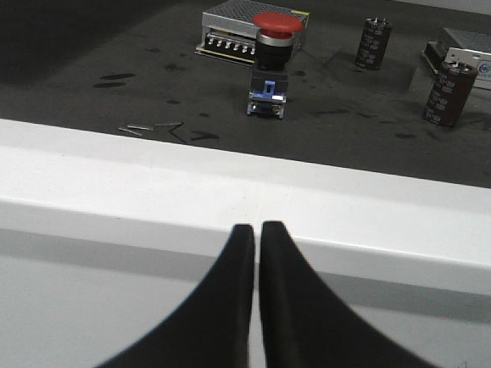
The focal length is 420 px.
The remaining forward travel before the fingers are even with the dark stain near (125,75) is 28cm.
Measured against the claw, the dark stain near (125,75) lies left.
